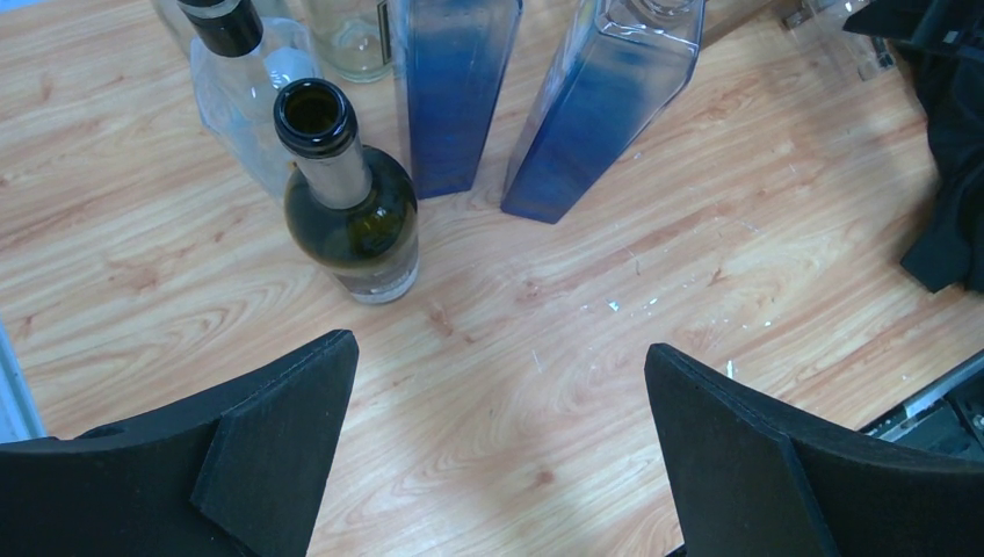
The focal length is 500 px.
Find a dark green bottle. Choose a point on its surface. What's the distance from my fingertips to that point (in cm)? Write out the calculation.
Where the fingertips would meet: pixel (498, 346), depth ≈ 14.9 cm
Dark green bottle: pixel (349, 214), depth ≈ 25.1 cm
Forward = object depth - fingertip depth = 25.1 - 14.9 = 10.2 cm
Right of the fingertips ≈ -7.5 cm
Down from the fingertips ≈ -5.3 cm
Distance = √(forward² + right² + down²) = √(10.2² + (-7.5)² + (-5.3)²) = 13.7 cm
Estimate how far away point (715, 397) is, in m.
0.098
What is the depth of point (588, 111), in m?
0.283
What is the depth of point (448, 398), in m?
0.450
